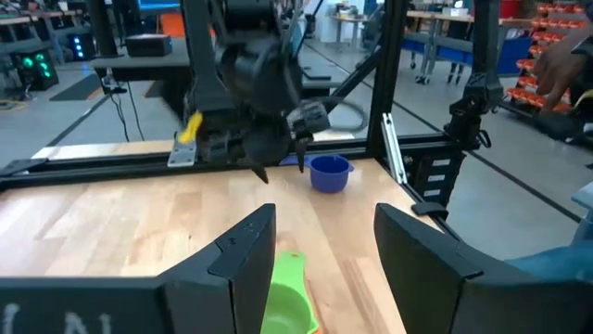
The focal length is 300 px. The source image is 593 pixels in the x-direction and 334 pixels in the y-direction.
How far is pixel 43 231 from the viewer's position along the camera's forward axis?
0.446 metres

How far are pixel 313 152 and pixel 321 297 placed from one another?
0.368 m

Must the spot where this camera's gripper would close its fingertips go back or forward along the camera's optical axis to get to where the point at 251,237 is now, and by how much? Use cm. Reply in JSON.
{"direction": "back", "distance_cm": 3.1}

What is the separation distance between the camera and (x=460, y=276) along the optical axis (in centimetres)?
6.0

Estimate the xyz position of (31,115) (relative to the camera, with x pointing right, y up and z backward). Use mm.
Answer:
(-2805, 570, -3119)

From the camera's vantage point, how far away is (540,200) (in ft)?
6.749

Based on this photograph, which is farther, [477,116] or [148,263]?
[477,116]

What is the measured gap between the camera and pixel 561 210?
6.469ft

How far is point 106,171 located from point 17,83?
4.604 metres

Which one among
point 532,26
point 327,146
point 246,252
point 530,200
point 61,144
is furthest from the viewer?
point 532,26

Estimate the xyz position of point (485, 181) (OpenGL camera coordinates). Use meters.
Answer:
(1.428, -0.088, -2.286)

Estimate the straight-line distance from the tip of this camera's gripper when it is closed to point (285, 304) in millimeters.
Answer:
186

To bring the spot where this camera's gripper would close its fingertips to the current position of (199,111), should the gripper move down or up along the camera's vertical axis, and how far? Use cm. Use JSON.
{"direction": "up", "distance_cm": 12.0}

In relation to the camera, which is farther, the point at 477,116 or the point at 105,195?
the point at 477,116

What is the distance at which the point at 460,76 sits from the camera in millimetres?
4844

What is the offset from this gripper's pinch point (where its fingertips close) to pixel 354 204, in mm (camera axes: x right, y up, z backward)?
(87, -42, -418)

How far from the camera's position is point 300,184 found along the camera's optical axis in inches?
22.89

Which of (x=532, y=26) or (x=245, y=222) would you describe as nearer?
(x=245, y=222)

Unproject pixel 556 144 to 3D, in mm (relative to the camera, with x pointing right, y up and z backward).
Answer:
(2541, 252, -2927)

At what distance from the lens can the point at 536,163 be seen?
255.4 cm

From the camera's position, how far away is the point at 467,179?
2.295 m

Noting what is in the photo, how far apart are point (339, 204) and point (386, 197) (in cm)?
9.4

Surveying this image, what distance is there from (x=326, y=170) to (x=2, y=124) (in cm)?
377.0

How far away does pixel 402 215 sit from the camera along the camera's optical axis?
95 millimetres

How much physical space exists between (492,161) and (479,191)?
605 mm

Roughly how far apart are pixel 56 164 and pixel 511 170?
290.2 cm

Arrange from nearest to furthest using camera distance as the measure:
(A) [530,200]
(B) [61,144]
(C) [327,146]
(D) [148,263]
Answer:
(D) [148,263] → (C) [327,146] → (A) [530,200] → (B) [61,144]
